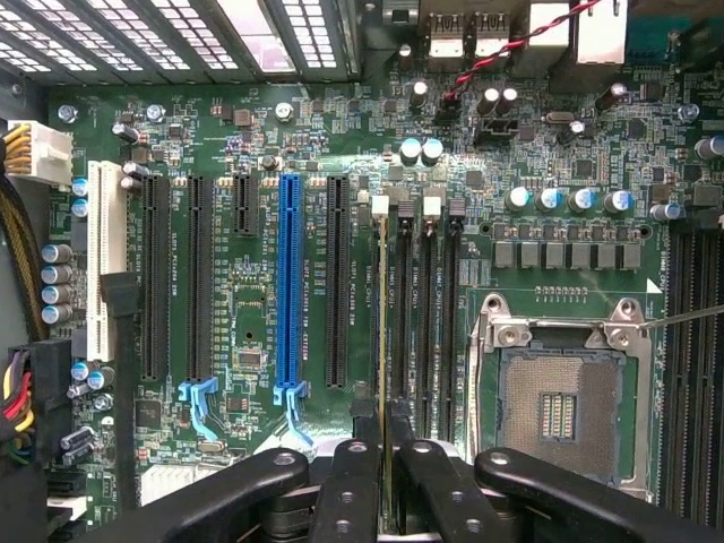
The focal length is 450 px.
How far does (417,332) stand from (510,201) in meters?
0.07

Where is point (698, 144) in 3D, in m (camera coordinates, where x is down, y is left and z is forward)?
(-0.056, -0.142, 0.185)

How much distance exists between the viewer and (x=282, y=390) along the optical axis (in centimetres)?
18.6

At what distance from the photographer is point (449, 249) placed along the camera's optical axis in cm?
19.2

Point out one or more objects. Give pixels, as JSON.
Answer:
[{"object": "thin green ram", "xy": [381, 316]}]

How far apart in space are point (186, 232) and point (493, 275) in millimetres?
138

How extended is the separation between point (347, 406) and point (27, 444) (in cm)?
12.9

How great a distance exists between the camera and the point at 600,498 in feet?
0.28

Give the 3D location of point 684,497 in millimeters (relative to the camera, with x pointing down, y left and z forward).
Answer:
(93, -138, 187)

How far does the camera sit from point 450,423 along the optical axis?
193mm

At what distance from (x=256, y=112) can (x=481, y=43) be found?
0.325 ft

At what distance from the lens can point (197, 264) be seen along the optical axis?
19.3 centimetres

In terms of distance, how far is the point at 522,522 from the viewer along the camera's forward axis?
0.10 m

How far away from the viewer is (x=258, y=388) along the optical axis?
201mm

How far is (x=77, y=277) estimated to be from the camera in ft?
0.67
